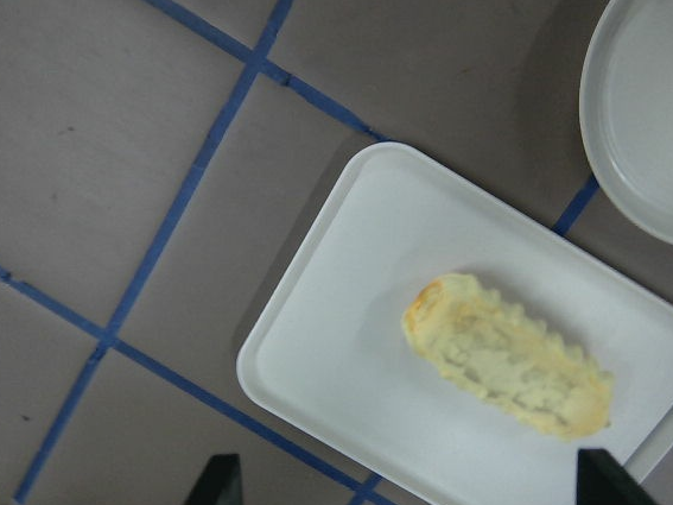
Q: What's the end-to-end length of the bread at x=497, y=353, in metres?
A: End to end, the bread at x=497, y=353 spans about 0.155 m.
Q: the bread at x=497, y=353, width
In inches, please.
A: The bread at x=497, y=353 has a width of 2.5 in.
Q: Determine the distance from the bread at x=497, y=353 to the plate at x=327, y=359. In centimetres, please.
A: The straight-line distance between the bread at x=497, y=353 and the plate at x=327, y=359 is 13.0 cm.
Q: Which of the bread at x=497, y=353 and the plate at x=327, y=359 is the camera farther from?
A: Comparing how far the bread at x=497, y=353 and the plate at x=327, y=359 are from the camera, the farther is the plate.
